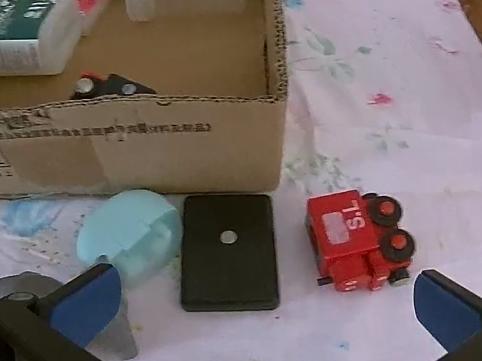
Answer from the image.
Operator: need width of the red toy truck
Give it in centimetres. Return JSON.
Robot: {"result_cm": 4.9}
